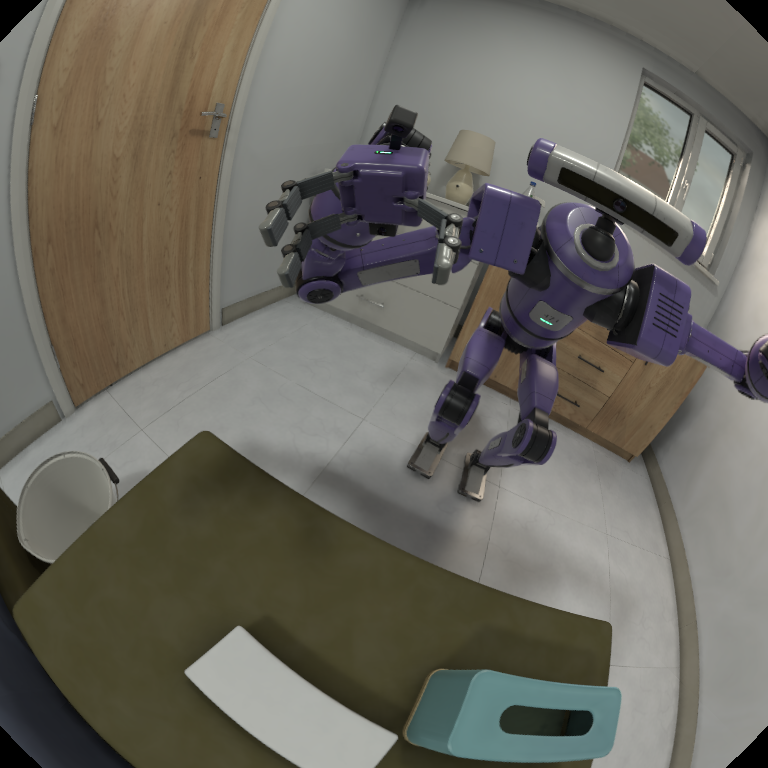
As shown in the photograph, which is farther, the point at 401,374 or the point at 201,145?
the point at 401,374

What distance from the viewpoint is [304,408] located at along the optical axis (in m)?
1.17

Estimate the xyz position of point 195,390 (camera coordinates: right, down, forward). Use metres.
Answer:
(-0.742, 0.026, 1.064)

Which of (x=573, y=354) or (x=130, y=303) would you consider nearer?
(x=130, y=303)

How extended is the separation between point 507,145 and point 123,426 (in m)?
2.32

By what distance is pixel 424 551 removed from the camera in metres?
0.83

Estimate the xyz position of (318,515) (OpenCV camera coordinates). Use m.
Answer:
(-0.088, 0.177, 0.385)

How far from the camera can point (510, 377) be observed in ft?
5.12

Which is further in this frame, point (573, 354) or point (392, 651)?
point (573, 354)

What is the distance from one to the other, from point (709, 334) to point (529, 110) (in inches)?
66.05

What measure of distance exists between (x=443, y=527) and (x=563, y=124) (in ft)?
7.05

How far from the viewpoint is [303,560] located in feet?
1.08

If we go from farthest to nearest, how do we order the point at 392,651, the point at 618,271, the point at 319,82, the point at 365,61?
the point at 365,61, the point at 319,82, the point at 618,271, the point at 392,651

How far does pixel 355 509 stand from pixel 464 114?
6.988 feet

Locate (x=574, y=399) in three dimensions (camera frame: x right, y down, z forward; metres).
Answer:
(1.030, 0.084, 1.456)

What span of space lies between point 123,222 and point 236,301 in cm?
80.6

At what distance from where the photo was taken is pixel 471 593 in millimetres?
340

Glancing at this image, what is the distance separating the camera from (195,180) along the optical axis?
2.832ft

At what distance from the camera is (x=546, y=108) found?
1.11 metres

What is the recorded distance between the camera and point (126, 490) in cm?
66.2

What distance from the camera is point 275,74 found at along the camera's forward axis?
800 mm

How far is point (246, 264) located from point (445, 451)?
1.32 m

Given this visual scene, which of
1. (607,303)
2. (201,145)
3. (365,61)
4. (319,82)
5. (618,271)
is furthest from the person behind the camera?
(365,61)
